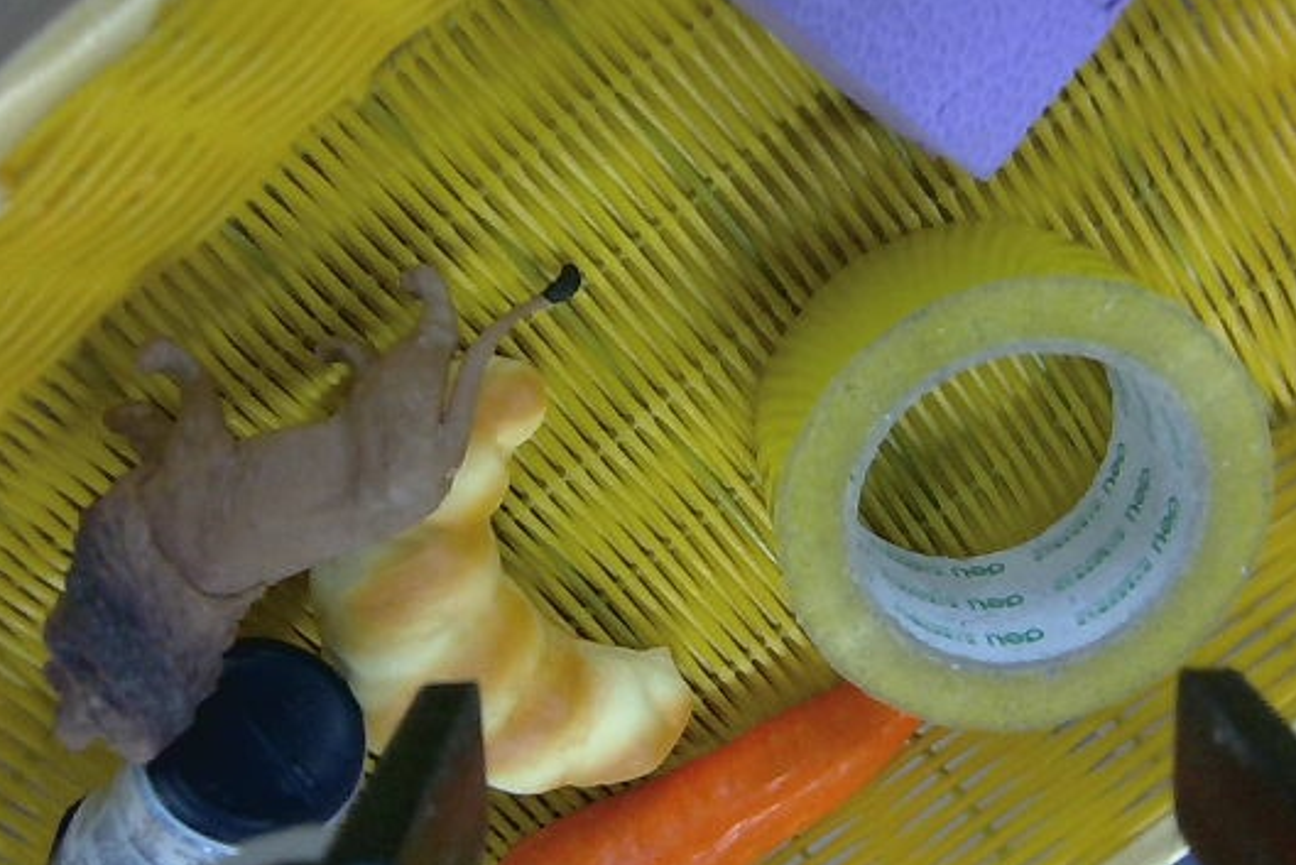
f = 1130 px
Input: Would a coin placed midway between the brown toy animal and the yellow tape roll be on the left of the yellow tape roll in the photo?
[A] yes [B] no
Output: A
Input: If this photo were mirrored horizontally, which would appear on the left, the dark-capped bottle seen at 219,755 or the carrot?
[A] the carrot [B] the dark-capped bottle
Output: A
Input: Which word wrongly describes where the yellow tape roll is relative to the dark-capped bottle seen at 219,755, right or left?
[A] right [B] left
Output: B
Input: In a 1x2 grid whose cells are indexed by increasing x, which cell contains the brown toy animal, column 1 or column 0?
[A] column 1 [B] column 0
Output: B
